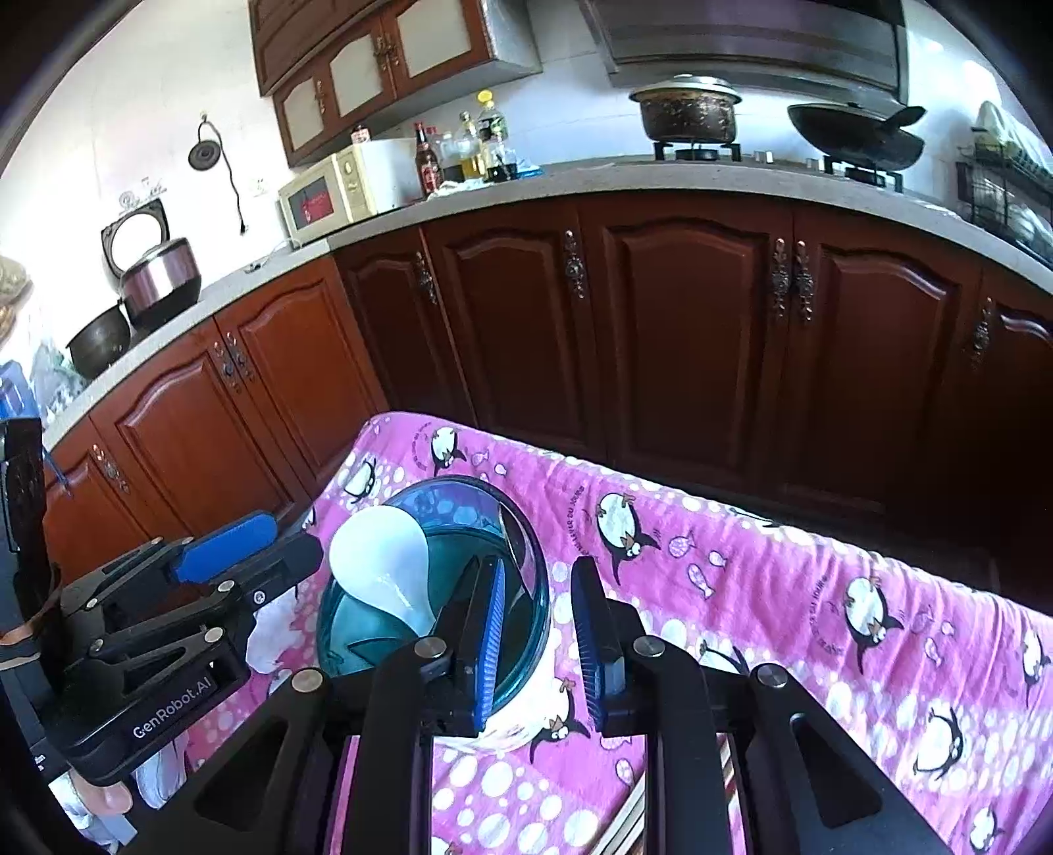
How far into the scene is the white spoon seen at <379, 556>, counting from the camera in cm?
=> about 20.4 centimetres
